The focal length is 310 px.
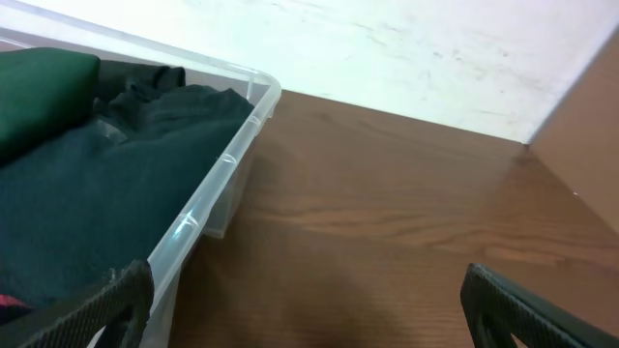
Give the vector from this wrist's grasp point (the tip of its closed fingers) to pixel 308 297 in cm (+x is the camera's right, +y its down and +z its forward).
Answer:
(0.1, 7.3, 17.6)

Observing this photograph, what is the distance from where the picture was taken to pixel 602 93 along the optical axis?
54.6 centimetres

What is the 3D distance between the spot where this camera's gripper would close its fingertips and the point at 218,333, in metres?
0.172

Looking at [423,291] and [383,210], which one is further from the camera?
[383,210]

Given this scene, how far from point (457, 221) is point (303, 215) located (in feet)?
0.683

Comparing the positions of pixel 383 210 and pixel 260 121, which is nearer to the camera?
pixel 260 121

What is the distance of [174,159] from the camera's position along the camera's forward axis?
0.188 meters

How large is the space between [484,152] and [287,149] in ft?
1.303

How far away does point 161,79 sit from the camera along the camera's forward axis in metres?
0.268

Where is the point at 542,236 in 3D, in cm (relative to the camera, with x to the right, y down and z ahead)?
(32.1, 8.7, 42.4)

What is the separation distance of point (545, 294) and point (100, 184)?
42.8cm

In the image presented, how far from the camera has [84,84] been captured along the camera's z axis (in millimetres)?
197

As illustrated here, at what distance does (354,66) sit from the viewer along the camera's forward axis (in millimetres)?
574

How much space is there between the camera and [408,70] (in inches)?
22.92

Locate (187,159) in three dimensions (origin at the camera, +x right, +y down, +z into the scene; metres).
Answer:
(-0.073, -0.008, 0.191)

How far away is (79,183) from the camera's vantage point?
6.39 inches

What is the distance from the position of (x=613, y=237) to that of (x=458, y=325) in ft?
1.210

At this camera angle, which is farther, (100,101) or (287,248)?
(287,248)

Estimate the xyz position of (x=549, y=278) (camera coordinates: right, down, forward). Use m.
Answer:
(0.283, 0.124, 0.361)

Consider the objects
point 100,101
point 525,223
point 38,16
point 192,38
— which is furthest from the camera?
point 192,38

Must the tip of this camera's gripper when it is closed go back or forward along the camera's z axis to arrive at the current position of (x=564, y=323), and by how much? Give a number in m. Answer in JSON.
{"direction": "back", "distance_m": 0.034}

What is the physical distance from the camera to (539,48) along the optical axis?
0.567m

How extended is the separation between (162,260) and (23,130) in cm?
11.6

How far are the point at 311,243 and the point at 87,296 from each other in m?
0.260

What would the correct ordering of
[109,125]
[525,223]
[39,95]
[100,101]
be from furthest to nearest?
[525,223], [100,101], [109,125], [39,95]

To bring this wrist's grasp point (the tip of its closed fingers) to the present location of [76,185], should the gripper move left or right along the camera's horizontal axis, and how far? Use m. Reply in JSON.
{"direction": "left", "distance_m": 0.119}

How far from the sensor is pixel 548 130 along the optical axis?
0.636 m
